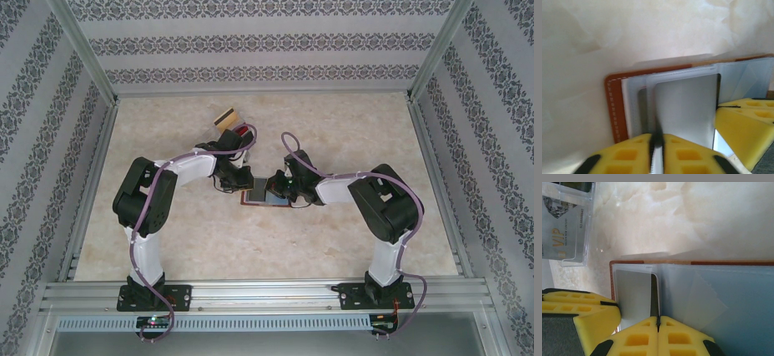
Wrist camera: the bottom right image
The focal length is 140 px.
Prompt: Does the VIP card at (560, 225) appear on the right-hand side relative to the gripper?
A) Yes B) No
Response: B) No

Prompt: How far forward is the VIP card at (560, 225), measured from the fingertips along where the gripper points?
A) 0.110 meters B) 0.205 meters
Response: A) 0.110 meters

